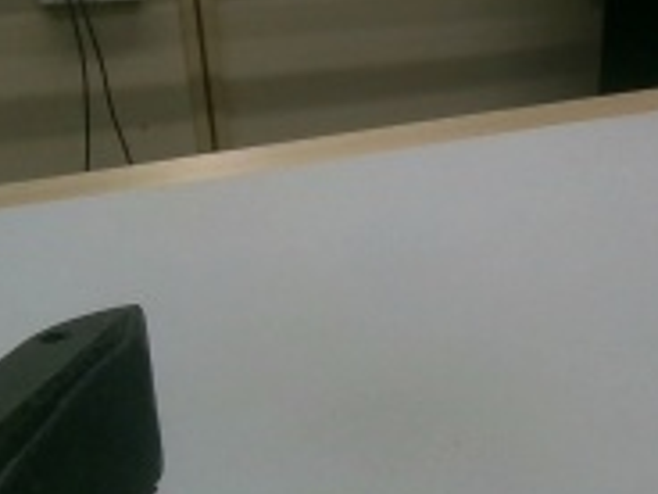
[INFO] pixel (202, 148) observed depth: 156.0 cm
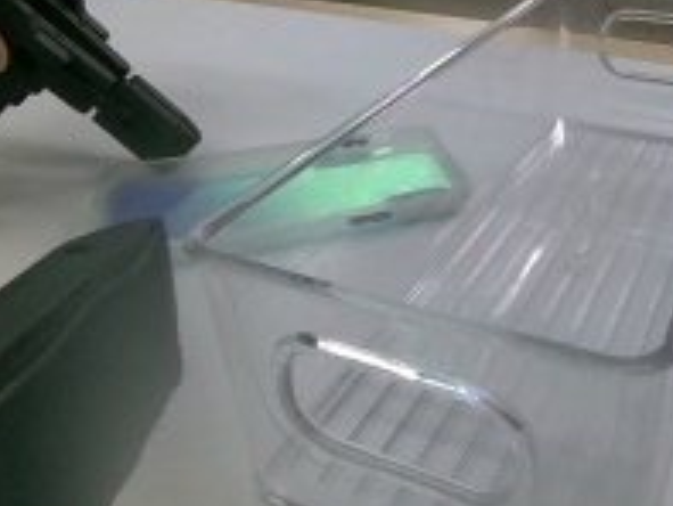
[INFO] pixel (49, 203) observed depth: 33.6 cm
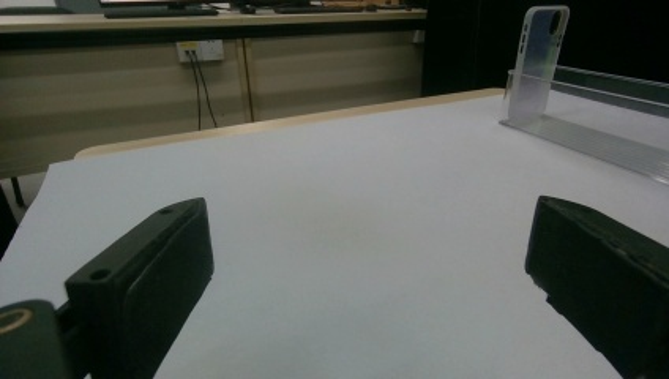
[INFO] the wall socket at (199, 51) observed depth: 129.9 cm
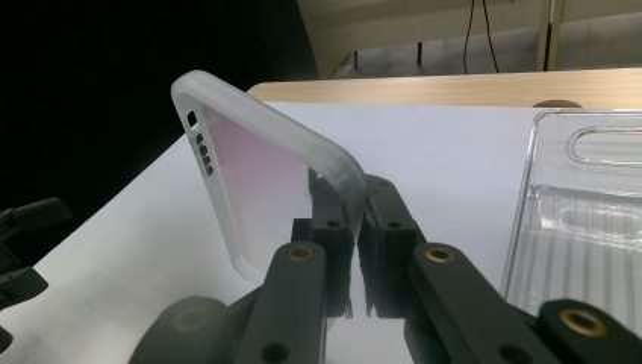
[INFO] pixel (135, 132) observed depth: 87.5 cm
